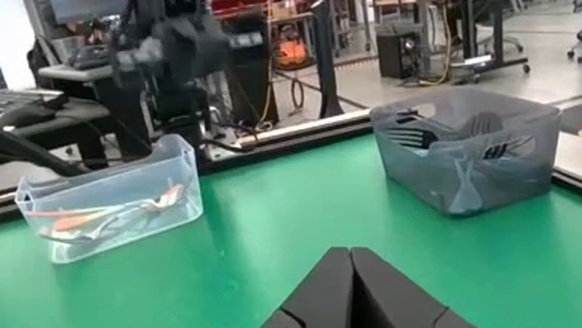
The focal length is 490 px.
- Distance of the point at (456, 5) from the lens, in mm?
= 4713
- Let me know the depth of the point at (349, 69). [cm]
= 524.8
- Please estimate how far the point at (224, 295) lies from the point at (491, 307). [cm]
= 21.6
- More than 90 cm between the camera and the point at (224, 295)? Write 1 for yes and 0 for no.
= 0
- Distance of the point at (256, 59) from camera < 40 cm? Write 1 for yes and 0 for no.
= 0
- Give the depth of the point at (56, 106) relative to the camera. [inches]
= 48.1
